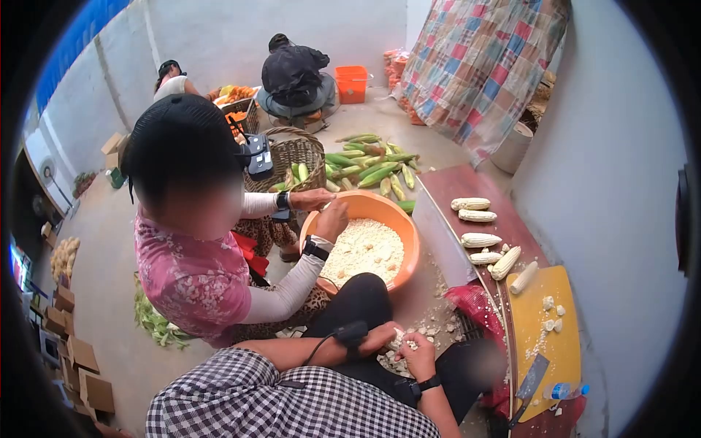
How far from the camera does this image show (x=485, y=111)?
89.1cm

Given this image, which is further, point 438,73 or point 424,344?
point 438,73

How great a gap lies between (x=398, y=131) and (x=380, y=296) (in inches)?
63.02

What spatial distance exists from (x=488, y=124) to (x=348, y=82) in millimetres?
1557

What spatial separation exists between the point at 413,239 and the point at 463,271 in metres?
0.257

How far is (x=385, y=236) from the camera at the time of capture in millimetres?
1075

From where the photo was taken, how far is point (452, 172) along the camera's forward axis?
1.012 meters

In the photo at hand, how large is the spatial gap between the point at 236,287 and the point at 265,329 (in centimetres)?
24.8

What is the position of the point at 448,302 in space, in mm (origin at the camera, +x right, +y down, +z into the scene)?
(451, 375, 908)

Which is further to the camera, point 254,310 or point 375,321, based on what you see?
point 375,321

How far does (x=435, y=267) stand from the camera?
3.353ft

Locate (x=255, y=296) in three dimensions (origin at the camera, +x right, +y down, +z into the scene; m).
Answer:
(-0.192, 0.153, 0.403)

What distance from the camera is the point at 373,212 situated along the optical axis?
112.0 centimetres

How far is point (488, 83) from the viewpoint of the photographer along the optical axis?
0.818 metres

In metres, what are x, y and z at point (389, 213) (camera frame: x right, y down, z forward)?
(0.186, -0.034, 1.052)

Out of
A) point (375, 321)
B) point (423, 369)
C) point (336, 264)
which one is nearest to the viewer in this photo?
point (423, 369)

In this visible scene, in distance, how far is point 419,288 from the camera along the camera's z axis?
963 mm

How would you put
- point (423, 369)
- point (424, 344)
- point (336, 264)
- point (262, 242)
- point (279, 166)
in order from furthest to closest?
point (279, 166) > point (336, 264) > point (262, 242) > point (424, 344) > point (423, 369)

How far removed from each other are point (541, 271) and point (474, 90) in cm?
93.5

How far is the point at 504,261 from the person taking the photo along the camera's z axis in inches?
26.72

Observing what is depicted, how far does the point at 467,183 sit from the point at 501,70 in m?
0.635

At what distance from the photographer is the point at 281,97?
4.909 ft

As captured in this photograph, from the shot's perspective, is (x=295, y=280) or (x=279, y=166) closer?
(x=295, y=280)
